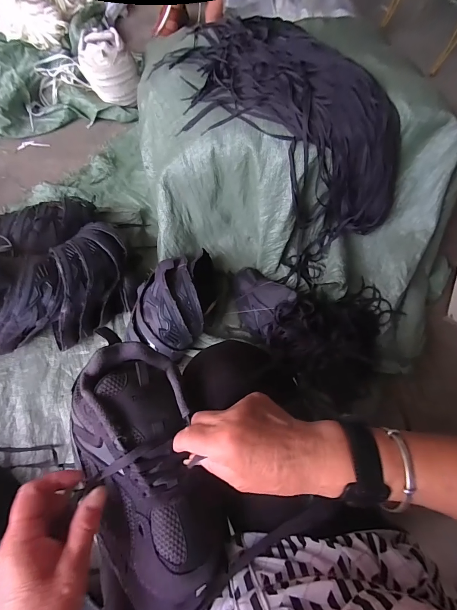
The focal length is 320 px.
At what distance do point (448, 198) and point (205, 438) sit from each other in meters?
0.916

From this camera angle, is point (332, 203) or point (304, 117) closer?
point (304, 117)

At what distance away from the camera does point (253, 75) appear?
693 millimetres

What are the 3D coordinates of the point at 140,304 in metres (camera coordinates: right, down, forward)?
(-0.191, 0.000, 0.684)

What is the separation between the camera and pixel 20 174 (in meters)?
0.975

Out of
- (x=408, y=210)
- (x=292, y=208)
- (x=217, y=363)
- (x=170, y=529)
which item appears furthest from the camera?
(x=408, y=210)

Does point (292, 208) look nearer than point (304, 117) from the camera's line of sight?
No

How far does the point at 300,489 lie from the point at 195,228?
72.3 cm

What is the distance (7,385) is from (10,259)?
29.3 cm

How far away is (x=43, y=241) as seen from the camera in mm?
739

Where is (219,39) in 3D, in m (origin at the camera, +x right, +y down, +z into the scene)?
(-0.021, -0.626, 0.751)

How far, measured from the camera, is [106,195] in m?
0.954

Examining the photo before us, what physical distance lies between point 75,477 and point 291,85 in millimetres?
768

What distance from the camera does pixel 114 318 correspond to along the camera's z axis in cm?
79.1

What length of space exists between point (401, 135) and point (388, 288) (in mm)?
372

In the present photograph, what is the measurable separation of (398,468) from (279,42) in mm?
876

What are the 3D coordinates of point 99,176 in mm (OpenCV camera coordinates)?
(-396, -395, 976)

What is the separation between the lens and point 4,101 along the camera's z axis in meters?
0.980

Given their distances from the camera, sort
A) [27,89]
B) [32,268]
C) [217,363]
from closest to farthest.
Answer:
[217,363]
[32,268]
[27,89]

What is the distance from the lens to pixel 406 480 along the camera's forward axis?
24.0 cm

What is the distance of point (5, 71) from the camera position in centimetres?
96.0

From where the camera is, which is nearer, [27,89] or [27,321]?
[27,321]

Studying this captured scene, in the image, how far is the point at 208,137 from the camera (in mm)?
698
